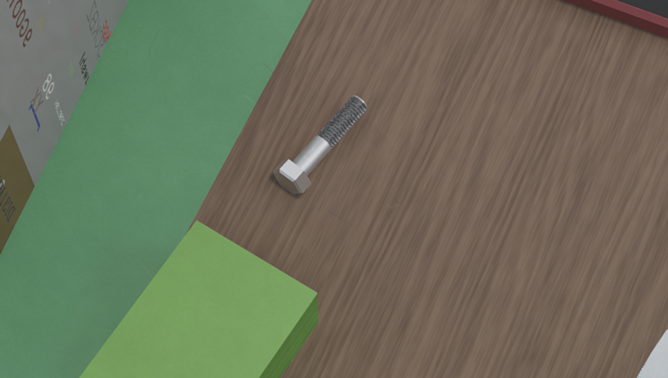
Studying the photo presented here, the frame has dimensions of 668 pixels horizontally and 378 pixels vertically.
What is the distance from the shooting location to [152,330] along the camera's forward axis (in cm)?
38.0

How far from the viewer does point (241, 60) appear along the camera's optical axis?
43.9 cm

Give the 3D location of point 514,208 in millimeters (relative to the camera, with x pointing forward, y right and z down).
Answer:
(419, 50, 5)

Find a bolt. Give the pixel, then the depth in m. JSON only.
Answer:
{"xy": [318, 147], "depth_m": 0.418}

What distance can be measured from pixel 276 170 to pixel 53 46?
69mm

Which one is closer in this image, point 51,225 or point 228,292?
point 228,292

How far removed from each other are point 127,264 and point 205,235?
32mm

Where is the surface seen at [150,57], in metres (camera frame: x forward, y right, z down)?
(0.440, -0.054, -0.038)

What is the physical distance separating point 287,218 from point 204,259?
37 millimetres

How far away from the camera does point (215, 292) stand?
385 mm

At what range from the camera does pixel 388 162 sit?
425 millimetres

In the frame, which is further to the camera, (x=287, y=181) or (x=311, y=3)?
(x=311, y=3)

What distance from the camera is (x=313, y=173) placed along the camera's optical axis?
423 millimetres

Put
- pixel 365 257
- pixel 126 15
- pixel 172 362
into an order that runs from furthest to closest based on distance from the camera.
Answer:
pixel 126 15, pixel 365 257, pixel 172 362

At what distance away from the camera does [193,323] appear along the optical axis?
38.1cm

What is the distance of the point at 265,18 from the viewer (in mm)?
445

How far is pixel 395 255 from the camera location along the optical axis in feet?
1.353

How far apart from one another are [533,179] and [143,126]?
111mm
